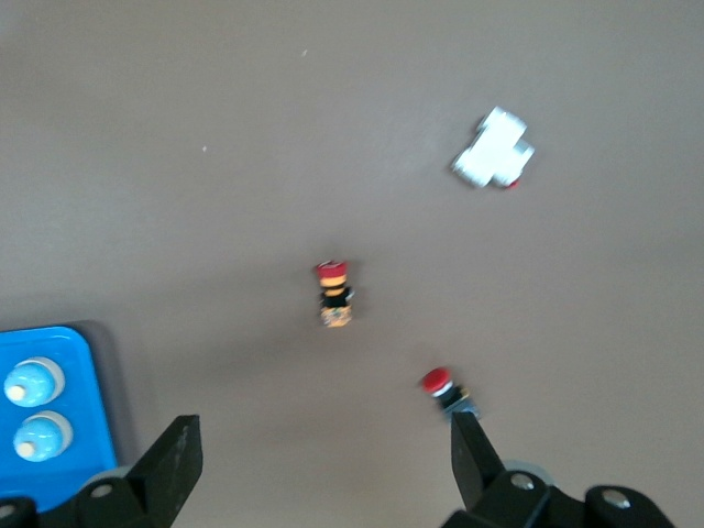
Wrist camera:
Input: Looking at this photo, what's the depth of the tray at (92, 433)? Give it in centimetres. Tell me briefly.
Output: Around 58.9cm.
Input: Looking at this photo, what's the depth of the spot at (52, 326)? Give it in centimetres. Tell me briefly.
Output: Around 56.8cm.
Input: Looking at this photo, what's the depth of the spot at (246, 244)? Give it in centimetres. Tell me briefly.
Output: Around 54.0cm.
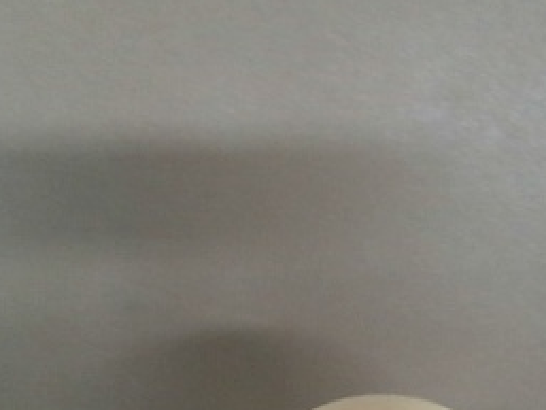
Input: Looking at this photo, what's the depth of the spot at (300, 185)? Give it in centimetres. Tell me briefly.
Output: Around 23.8cm.
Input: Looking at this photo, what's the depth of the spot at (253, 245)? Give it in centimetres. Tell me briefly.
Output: Around 24.0cm.
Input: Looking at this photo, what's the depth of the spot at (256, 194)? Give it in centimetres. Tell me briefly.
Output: Around 23.9cm.
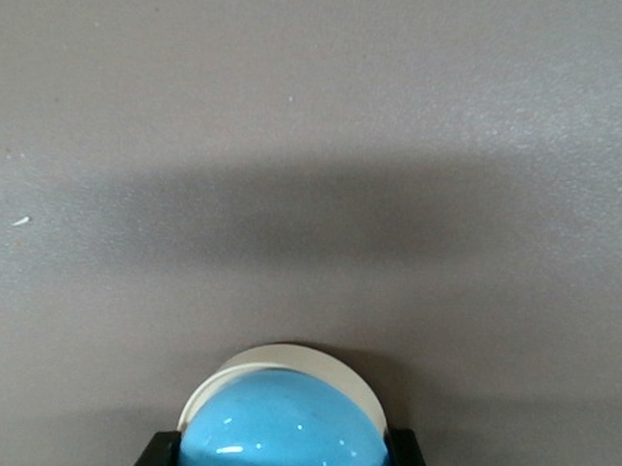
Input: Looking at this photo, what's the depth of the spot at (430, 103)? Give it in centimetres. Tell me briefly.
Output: Around 14.2cm.
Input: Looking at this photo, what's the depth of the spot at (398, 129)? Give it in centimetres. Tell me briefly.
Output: Around 14.5cm.
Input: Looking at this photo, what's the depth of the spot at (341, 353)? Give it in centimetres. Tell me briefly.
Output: Around 15.2cm.
